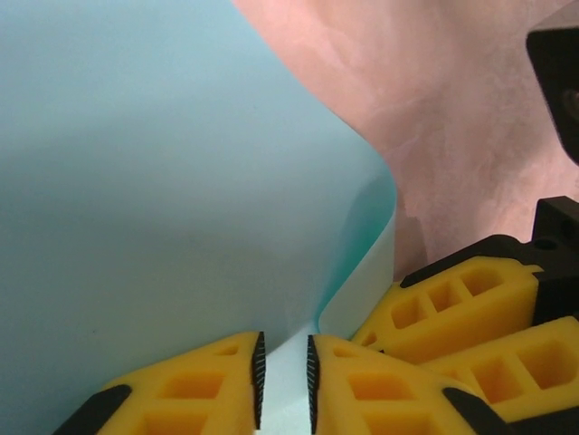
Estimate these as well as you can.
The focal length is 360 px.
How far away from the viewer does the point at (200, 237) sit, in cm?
8.1 centimeters
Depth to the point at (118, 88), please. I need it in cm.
6.7 centimeters
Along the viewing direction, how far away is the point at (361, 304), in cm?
11.2 centimeters
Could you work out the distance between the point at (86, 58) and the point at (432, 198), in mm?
120 millimeters
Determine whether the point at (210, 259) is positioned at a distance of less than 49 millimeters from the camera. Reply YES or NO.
NO
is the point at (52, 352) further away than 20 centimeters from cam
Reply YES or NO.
NO
